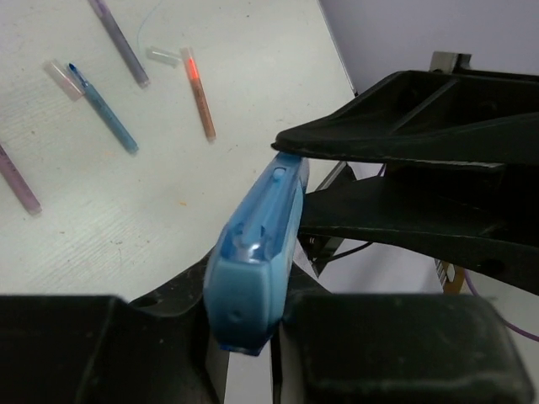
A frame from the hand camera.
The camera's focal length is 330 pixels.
To reach the orange pen located at (186, 52), the hand has to go left.
The separation between the fingertips and the purple pen located at (23, 193) measures 26.6 centimeters.
In the left-right direction, the blue pen located at (96, 100) is displaced from the claw by 17.1 centimeters left.
